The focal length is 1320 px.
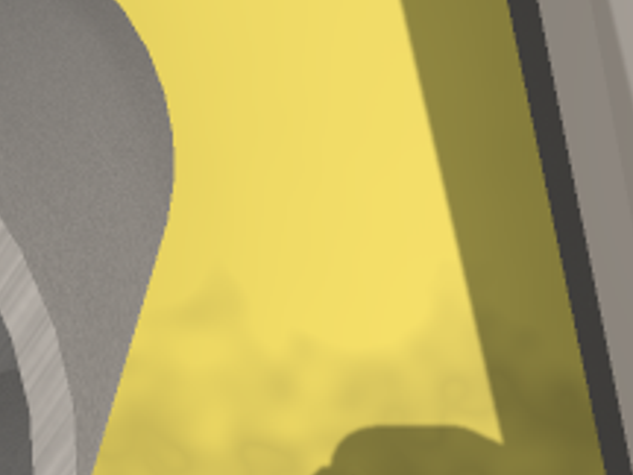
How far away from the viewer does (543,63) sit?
0.500 ft

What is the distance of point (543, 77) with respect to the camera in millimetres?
155

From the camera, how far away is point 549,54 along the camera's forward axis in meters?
0.147

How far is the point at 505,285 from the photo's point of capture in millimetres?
180

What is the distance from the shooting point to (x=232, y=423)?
0.607 feet

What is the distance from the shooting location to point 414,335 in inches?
7.17

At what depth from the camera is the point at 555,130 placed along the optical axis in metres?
0.156

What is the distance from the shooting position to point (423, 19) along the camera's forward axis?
170 mm
